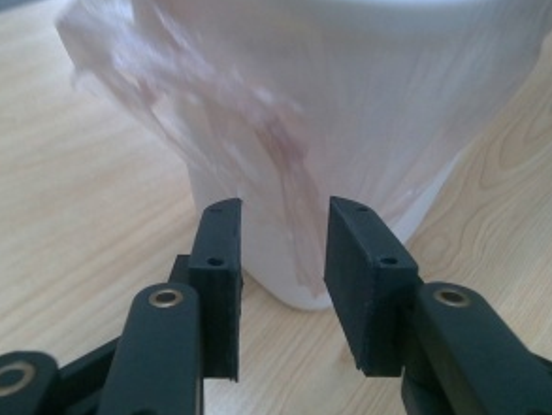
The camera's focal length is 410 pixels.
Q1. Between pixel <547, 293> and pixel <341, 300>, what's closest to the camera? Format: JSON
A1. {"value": "pixel <341, 300>"}

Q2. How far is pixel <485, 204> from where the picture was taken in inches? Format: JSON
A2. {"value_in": 10.6}

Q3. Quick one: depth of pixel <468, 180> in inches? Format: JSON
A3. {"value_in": 11.1}

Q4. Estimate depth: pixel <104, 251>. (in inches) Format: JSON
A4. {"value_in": 8.8}

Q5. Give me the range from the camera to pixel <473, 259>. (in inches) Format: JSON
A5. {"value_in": 9.4}

